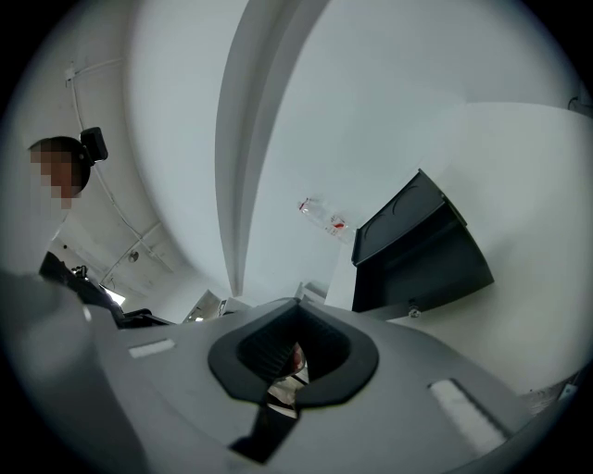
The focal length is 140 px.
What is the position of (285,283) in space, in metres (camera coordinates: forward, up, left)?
(1.413, -0.514, 0.127)

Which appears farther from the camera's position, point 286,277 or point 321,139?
point 286,277

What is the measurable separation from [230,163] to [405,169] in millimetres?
763

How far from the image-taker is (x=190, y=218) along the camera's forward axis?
1.043 m

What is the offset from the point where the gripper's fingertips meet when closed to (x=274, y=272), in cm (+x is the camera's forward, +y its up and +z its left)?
(122.9, -32.0, 22.2)

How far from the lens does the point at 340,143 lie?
0.443 m

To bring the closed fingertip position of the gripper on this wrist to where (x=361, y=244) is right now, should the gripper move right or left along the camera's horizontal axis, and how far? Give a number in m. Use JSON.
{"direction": "right", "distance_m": 0.176}

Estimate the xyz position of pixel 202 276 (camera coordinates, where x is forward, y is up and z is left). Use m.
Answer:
(2.907, -1.002, 2.294)

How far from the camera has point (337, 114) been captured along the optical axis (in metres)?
0.379

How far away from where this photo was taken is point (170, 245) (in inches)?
88.52

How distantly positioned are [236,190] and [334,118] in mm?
653

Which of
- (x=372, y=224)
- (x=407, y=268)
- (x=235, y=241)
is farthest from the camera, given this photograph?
(x=235, y=241)

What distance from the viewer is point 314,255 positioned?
2.996 ft

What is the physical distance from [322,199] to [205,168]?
0.593 meters

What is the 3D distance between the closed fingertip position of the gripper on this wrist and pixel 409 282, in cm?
24.6

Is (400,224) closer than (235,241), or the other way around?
(400,224)

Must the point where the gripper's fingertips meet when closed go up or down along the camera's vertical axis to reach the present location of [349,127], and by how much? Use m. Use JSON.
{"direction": "up", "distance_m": 0.423}

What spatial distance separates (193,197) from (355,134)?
994 millimetres

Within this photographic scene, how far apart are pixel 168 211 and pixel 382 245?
1.973 m

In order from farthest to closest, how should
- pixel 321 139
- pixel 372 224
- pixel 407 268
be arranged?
pixel 321 139
pixel 372 224
pixel 407 268

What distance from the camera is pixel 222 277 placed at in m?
1.872

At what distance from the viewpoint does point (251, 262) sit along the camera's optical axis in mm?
1406

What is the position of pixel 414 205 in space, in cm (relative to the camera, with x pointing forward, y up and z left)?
(22.3, 5.8, -22.6)

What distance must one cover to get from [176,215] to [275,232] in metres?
1.158

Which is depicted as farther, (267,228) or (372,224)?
(267,228)

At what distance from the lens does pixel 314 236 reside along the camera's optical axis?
80.5 cm

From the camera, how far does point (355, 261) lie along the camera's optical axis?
32.4cm
